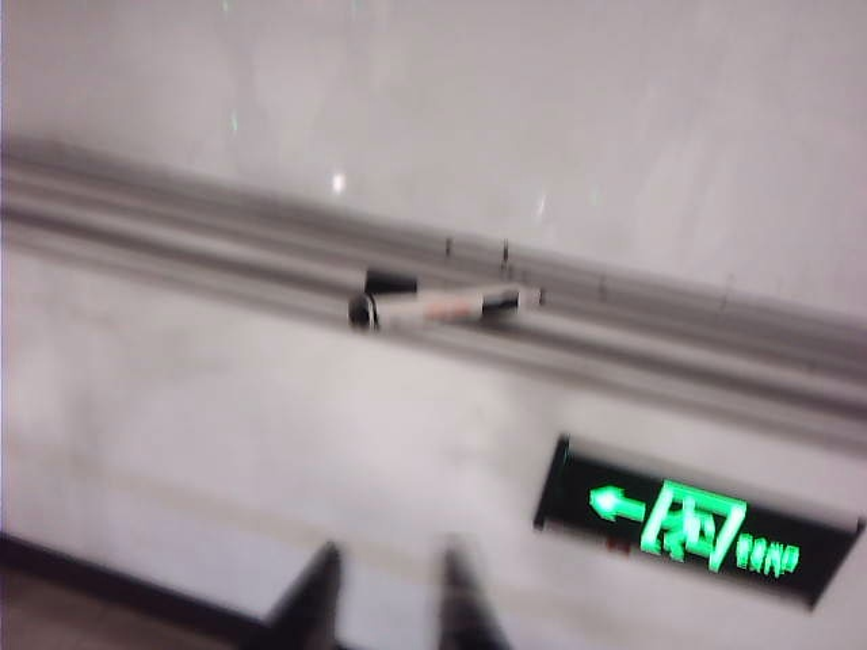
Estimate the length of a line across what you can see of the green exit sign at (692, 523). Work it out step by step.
Actual span ~ 37.4 cm
Endpoints: (547, 481), (838, 565)
Span in pixels = sqrt((838 - 547)**2 + (565 - 481)**2) = 303 px
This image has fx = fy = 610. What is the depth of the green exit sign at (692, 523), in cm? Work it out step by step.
Depth = focal length * actual span / span in pixels = 610 * 37.4 / 303 = 75.3 cm
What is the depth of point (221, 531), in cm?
104.2
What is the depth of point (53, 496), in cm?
110.6
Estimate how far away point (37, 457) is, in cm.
106.8
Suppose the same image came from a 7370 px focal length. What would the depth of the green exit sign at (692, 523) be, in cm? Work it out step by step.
Depth = focal length * actual span / span in pixels = 7370 * 37.4 / 303 = 909.7 cm
